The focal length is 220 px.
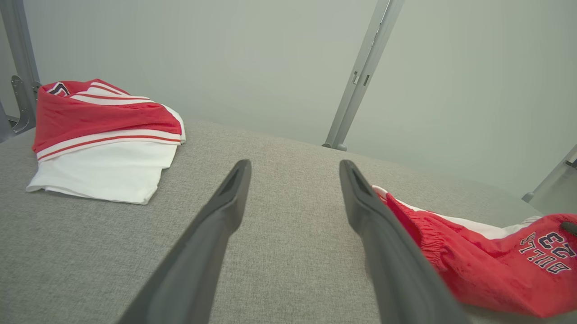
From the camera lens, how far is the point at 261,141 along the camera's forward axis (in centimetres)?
40.1

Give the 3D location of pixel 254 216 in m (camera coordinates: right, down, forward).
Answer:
(-0.037, 0.068, 0.244)

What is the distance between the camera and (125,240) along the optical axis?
0.612 ft

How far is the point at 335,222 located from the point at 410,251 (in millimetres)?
212

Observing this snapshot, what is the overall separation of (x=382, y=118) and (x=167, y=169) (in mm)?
644

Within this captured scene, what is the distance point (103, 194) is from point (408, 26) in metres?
0.753

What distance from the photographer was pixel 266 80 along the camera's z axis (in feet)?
2.032

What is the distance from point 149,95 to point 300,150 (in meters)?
0.492

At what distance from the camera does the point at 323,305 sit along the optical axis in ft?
0.609

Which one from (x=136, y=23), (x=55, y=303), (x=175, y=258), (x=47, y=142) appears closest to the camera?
(x=175, y=258)

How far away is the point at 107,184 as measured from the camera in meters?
0.224

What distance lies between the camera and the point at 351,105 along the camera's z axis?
26.56 inches

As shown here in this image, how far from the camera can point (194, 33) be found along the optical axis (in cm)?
54.7

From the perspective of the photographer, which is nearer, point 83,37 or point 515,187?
point 83,37

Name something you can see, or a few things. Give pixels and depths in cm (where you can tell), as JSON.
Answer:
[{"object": "shorts", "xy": [486, 260]}, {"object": "jersey", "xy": [103, 139], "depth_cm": 25.1}]

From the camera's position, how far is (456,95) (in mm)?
690

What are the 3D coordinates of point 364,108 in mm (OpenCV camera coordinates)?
(236, -146, 687)

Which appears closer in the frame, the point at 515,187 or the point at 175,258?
the point at 175,258
